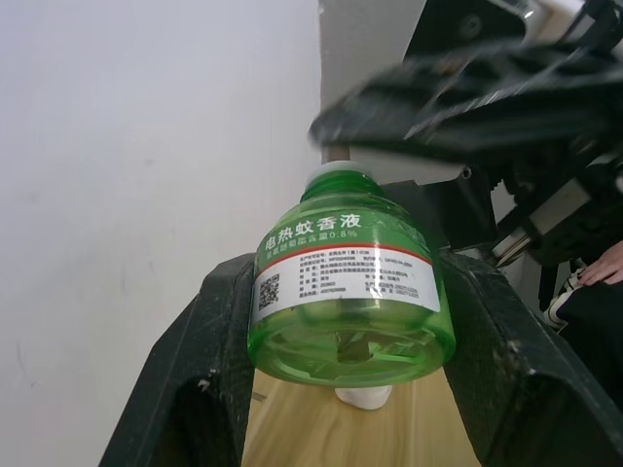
Point (x=209, y=311) to point (x=46, y=212), how far?
A) 11 centimeters
B) 19 centimeters
Answer: B)
I'd like to know which is nearer the camera: point (x=46, y=212) or point (x=546, y=72).
A) point (x=546, y=72)
B) point (x=46, y=212)
Answer: A)
What's the straight distance from point (x=208, y=322) over to point (x=546, y=72)?
A) 8 centimeters
B) 1 centimeter
C) 4 centimeters
D) 2 centimeters
Answer: A)
